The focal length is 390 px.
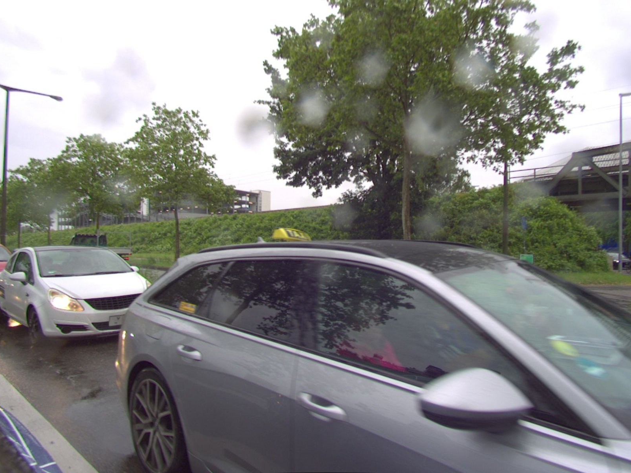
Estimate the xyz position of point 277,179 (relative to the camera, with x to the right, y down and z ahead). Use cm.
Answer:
(-280, -414, 2924)

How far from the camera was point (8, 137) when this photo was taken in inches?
893

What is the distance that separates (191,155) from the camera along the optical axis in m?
27.1

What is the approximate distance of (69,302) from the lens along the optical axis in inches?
223

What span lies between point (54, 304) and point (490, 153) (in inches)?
661

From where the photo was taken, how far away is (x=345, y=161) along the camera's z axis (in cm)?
2410

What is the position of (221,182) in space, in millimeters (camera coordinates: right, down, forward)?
(-6757, -3740, 28406)

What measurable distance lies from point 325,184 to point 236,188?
25.5 ft

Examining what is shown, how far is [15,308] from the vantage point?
20.6ft

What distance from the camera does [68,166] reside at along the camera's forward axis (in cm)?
3539

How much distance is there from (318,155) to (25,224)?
52754mm

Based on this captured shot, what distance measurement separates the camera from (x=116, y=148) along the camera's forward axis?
39.7 metres

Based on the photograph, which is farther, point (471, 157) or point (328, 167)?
point (328, 167)

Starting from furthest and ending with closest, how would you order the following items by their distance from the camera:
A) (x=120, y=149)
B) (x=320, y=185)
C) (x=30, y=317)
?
1. (x=120, y=149)
2. (x=320, y=185)
3. (x=30, y=317)

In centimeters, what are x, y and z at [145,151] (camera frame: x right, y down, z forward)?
(-1096, -536, 2573)

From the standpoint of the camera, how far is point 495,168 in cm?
1653

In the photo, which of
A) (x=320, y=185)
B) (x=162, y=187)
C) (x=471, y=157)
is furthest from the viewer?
(x=320, y=185)

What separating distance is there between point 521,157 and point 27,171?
172 feet

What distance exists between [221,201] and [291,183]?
5302 millimetres

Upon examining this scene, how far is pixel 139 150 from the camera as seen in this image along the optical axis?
26088mm

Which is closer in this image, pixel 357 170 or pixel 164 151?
pixel 357 170

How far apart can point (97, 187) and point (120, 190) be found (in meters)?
4.19

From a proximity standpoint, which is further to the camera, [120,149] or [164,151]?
[120,149]
